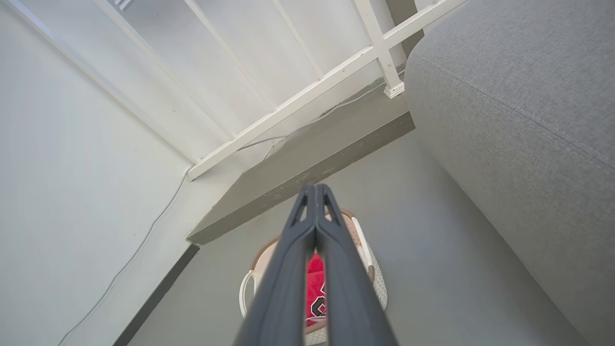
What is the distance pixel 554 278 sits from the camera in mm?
237

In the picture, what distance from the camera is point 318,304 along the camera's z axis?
466mm

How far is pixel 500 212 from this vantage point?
0.294 metres

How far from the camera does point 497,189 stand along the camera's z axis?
269mm

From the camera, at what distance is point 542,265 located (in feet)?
0.815

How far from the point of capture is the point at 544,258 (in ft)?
0.781

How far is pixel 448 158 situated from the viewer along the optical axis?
0.392 meters
